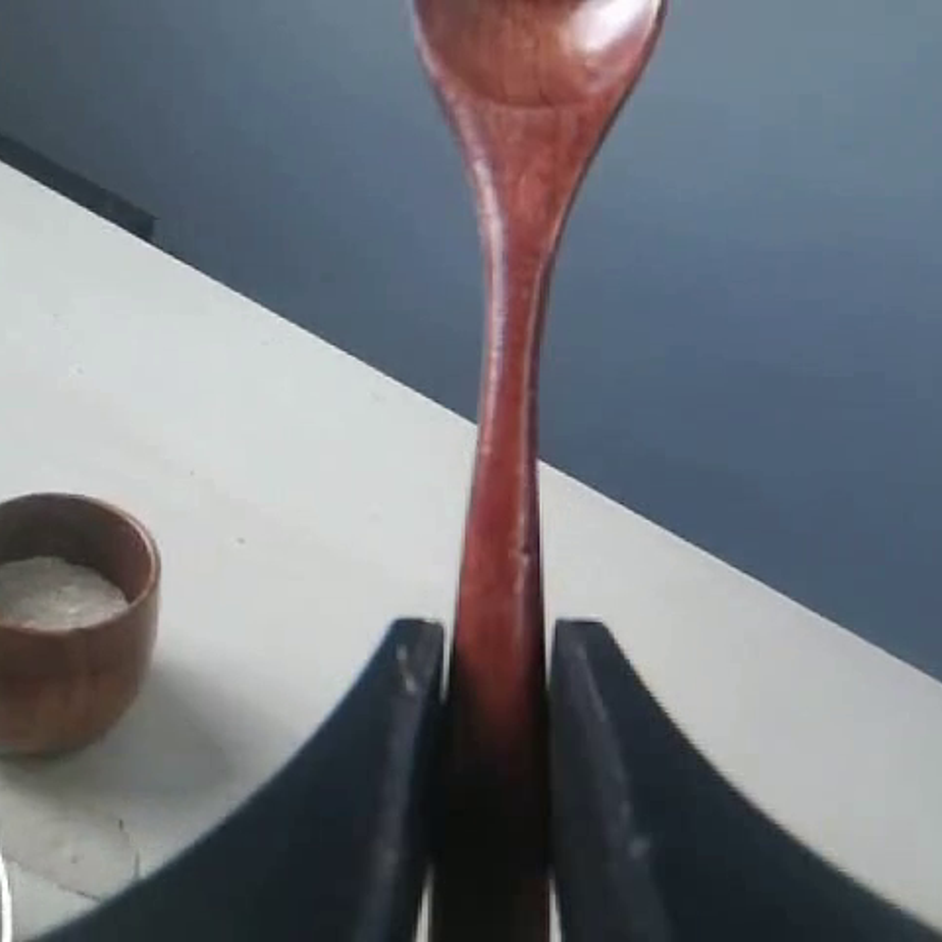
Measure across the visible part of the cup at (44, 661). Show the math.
Actual span ~ 9.3 cm
Endpoints: (44, 493), (44, 756)
Span in pixels = 756 - 493 = 263 px
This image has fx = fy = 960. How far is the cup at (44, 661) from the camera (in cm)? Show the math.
Distance = focal length * actual span / span in pixels = 960 * 9.3 / 263 = 33.9 cm
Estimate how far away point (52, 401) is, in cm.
51.7
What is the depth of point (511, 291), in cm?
12.6
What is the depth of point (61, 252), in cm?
63.0
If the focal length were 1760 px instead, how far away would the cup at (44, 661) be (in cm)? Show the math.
Distance = focal length * actual span / span in pixels = 1760 * 9.3 / 263 = 62.2 cm
